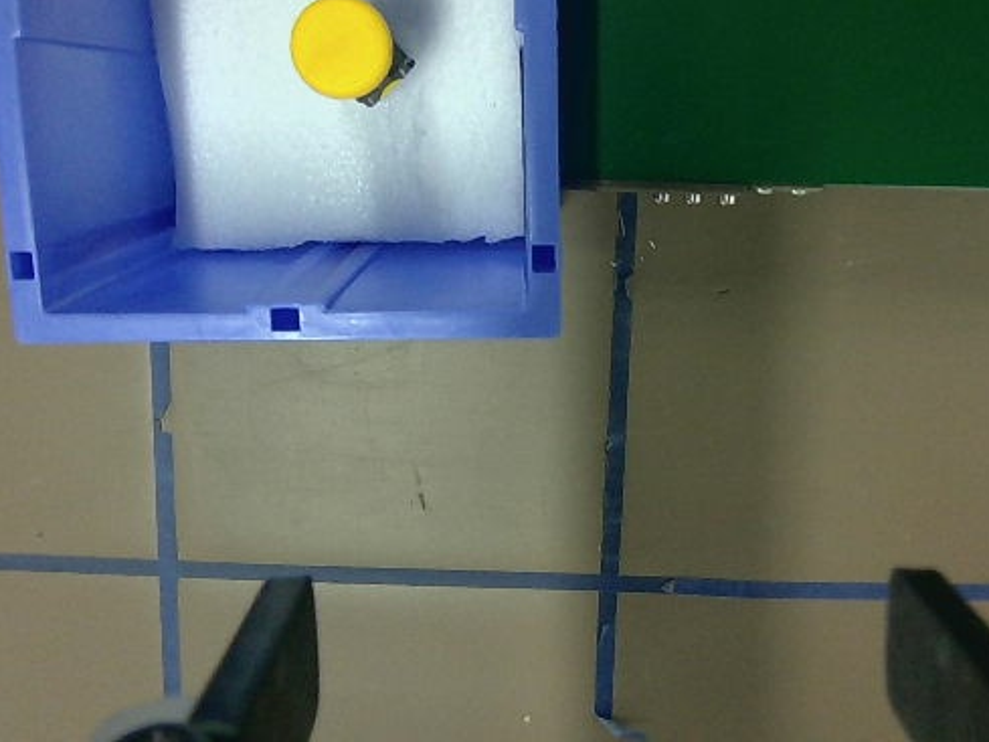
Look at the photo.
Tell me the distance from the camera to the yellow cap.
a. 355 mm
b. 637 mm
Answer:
a
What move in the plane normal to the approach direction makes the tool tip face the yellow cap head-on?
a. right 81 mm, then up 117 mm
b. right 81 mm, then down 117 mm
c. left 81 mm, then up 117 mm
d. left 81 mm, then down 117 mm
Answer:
c
